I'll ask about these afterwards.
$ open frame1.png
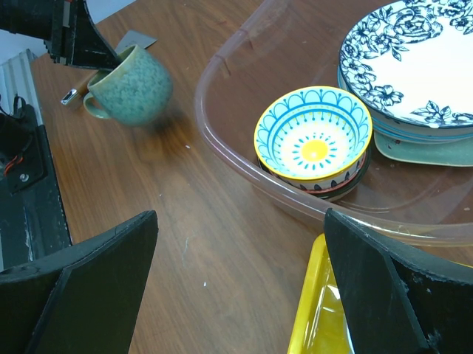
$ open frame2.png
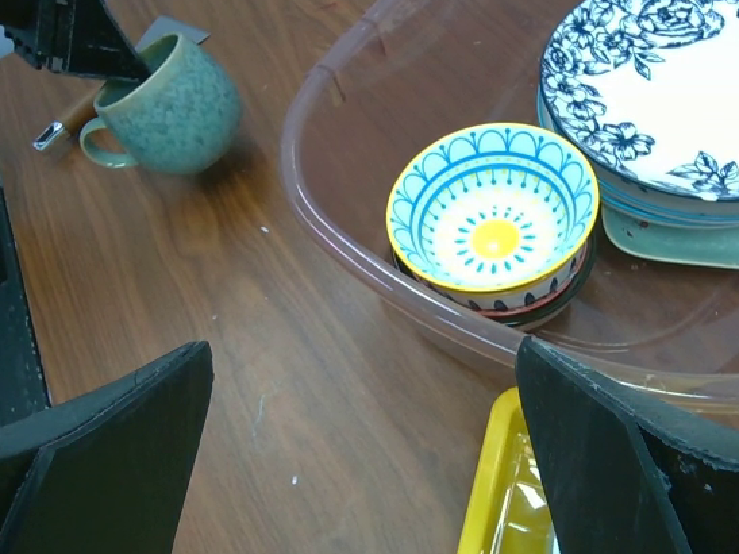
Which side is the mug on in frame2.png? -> Left.
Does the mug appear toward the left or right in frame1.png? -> Left.
